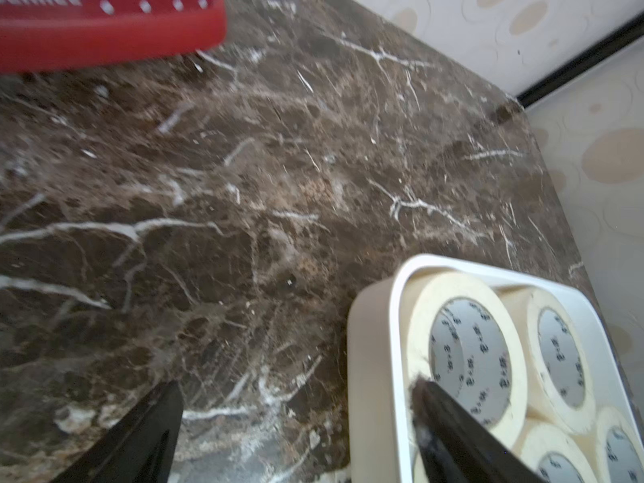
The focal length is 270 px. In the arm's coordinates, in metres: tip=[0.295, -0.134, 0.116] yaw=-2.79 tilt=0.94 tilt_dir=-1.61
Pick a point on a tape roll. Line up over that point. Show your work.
Tape roll: at (425, 310)
Spot straight below the gripper: (224, 376)
Error right in the picture ≈ 0.113 m
Error up in the picture ≈ 0.037 m
Picture right, in the arm's axes = (cos(yaw), sin(yaw)) = (cos(-2.79), sin(-2.79)) = (-0.939, -0.344)
Picture up, in the arm's axes = (-sin(yaw), cos(yaw)) = (0.344, -0.939)
Move = error right × picture right + error up × picture up = 0.113 × (-0.939, -0.344) + 0.037 × (0.344, -0.939) = (-0.093, -0.074) m
Target = tip + move = (0.295, -0.134) + (-0.093, -0.074) = (0.202, -0.208) m
Distance to move = √((-0.093)² + (-0.074)²) = 0.119 m
Already lined up (within 0.02 m)? 0.119 ≥ 0.02, so no
